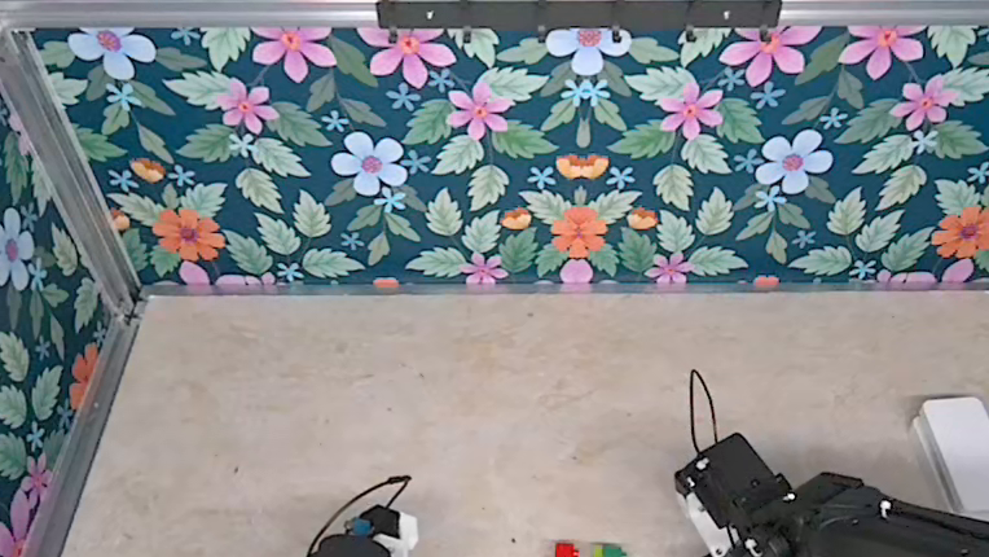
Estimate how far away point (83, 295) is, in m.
1.188
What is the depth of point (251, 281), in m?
1.248
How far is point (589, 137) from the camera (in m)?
1.094
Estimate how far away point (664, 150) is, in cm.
111.2
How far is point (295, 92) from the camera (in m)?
1.032
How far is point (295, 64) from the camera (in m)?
1.012
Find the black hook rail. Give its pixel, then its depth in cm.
(391, 14), 93.1 cm
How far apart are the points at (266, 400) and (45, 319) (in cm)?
26.9
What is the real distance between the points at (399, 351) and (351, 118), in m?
0.279
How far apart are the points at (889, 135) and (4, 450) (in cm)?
104.8
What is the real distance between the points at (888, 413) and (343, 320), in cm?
67.1
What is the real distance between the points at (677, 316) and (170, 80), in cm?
65.2
